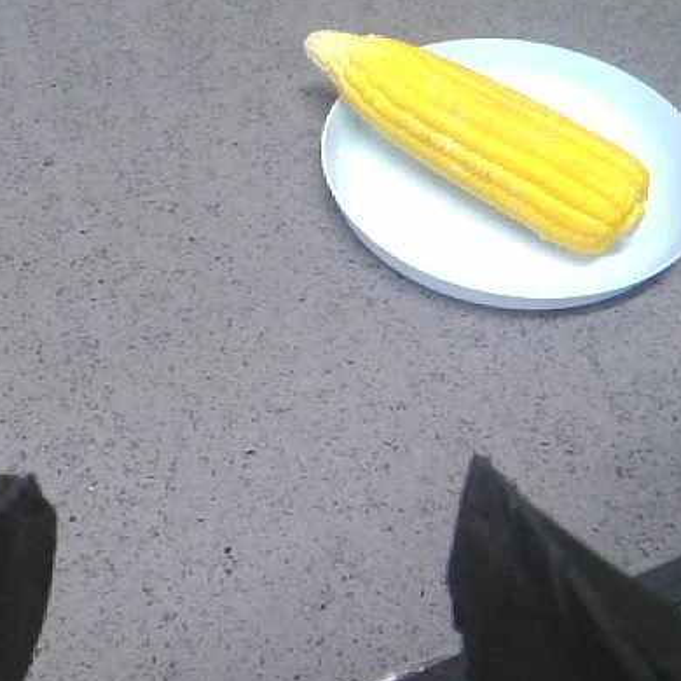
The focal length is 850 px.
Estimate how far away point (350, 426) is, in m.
0.347
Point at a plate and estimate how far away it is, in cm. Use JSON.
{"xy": [423, 226], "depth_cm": 40.8}
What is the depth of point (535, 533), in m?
0.094
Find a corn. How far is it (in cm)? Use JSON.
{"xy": [502, 145], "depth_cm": 38.2}
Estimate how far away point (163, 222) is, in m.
0.417
